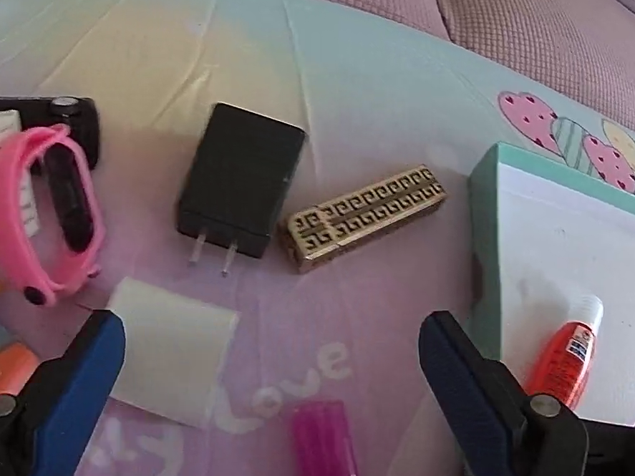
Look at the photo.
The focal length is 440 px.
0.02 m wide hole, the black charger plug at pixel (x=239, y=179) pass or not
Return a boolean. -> False
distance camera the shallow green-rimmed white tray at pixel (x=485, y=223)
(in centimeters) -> Around 18.7 cm.
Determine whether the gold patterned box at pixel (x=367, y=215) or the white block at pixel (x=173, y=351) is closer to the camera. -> It's the white block.
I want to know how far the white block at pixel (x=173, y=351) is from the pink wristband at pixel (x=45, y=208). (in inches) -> Looks like 3.4 in.
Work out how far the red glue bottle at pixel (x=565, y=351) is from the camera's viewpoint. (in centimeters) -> Depth: 15.6 cm.
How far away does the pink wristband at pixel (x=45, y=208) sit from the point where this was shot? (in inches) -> Looks like 6.7 in.
